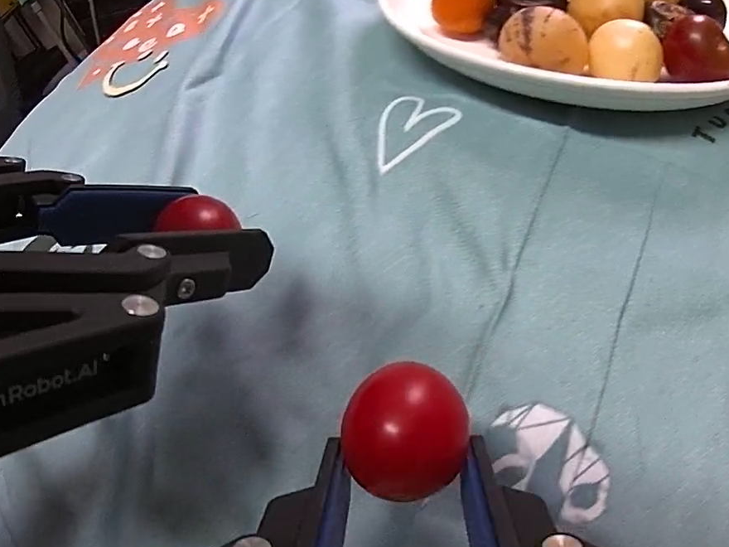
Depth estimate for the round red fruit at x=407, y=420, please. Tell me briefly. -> The round red fruit at x=407, y=420 appears at a camera distance of 10cm.
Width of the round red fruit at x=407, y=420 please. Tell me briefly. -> The round red fruit at x=407, y=420 measures 3cm across.
